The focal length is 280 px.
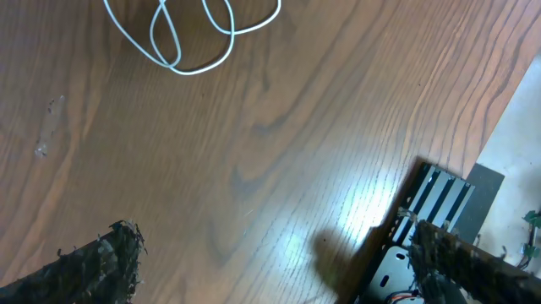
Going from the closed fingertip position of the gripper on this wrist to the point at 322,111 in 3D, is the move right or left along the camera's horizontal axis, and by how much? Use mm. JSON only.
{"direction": "right", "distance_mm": 66}

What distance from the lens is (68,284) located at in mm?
65

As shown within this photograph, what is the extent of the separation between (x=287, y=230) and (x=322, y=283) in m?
0.086

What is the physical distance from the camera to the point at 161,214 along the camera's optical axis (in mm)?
345

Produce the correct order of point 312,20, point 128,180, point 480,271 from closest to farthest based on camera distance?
1. point 480,271
2. point 312,20
3. point 128,180

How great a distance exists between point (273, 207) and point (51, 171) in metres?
0.282

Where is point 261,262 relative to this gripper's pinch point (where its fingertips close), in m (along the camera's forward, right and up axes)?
(0.257, -0.008, -0.109)

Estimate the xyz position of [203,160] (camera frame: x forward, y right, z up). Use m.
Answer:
(0.338, -0.080, -0.012)

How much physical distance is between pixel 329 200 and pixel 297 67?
0.548 ft

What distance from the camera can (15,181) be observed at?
0.342 metres

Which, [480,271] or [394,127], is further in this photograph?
[394,127]

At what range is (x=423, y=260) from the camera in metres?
0.086

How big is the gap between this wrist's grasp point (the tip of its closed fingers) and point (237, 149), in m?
0.247

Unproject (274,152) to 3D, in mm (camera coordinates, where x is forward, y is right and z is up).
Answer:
(337, 8, -2)

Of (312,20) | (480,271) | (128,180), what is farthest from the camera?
(128,180)

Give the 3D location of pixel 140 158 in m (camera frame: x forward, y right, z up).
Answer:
(0.338, -0.157, -0.009)

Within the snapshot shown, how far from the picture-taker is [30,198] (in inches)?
13.55

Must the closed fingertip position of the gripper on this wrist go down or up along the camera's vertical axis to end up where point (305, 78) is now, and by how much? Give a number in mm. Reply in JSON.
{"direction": "up", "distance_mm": 122}

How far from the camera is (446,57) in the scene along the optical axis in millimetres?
325

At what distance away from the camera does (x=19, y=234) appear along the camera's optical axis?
0.349 m

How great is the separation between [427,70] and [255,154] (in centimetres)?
23.0

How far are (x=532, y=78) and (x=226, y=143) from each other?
55.9 cm

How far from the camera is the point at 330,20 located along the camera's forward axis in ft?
1.049

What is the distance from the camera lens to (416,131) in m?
0.334

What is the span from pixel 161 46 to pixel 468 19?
365mm

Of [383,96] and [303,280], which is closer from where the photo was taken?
[383,96]

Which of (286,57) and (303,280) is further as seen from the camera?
(303,280)
